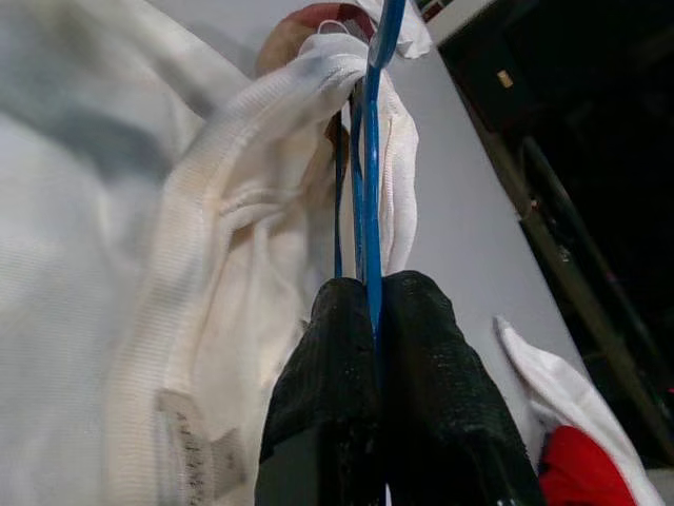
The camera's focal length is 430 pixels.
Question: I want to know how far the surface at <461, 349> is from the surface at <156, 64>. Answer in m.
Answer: 0.199 meters

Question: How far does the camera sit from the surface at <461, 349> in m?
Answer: 0.069 meters

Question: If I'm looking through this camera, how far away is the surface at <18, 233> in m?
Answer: 0.128 meters

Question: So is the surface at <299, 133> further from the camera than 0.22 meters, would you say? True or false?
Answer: false

